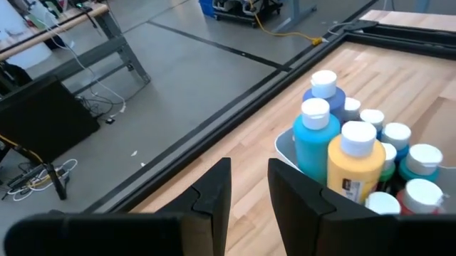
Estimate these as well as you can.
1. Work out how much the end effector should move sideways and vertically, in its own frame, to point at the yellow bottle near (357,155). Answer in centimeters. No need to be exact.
right by 10, down by 4
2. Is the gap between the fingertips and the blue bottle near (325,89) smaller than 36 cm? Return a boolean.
true
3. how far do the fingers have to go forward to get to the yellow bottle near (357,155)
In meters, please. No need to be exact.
0.09
